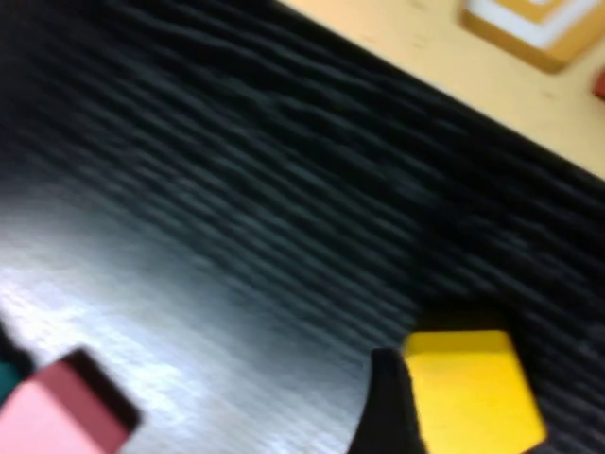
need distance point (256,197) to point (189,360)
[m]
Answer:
0.050 metres.
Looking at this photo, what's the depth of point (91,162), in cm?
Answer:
14.5 centimetres.
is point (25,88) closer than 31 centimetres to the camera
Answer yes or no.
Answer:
Yes.
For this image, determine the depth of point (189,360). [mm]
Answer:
154 millimetres.
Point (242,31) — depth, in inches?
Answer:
5.2 inches.
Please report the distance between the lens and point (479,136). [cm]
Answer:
12.4 centimetres.
